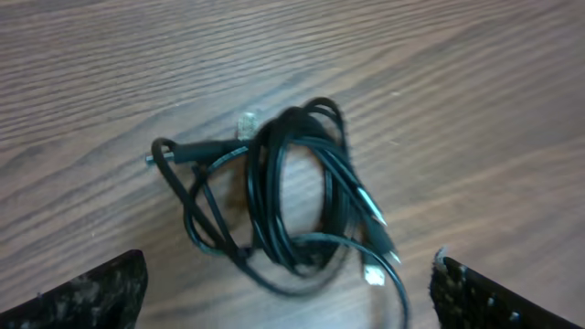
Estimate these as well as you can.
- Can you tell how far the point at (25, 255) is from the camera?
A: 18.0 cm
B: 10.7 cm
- A
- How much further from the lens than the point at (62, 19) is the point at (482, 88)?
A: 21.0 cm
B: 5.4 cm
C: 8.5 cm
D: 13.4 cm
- B
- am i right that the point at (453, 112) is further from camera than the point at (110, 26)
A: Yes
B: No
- A
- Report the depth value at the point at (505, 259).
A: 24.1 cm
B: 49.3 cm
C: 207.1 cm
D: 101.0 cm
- A
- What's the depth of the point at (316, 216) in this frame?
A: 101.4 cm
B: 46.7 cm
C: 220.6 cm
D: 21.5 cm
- D
